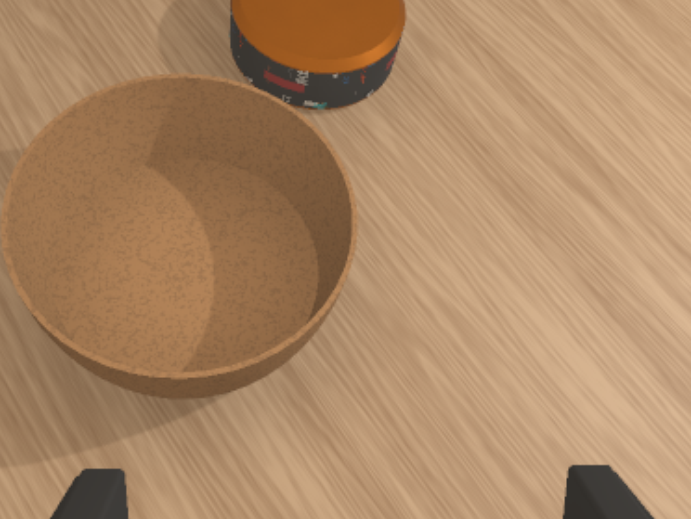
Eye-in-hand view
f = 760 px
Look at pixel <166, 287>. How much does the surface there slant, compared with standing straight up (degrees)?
~90°
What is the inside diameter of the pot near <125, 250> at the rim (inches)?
~4.9 inches
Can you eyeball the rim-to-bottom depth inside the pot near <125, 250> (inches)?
~1.8 inches
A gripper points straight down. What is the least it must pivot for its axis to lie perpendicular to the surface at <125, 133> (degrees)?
~80°
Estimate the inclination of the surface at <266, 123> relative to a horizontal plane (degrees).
~85°
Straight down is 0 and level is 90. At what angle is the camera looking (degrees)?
~29°
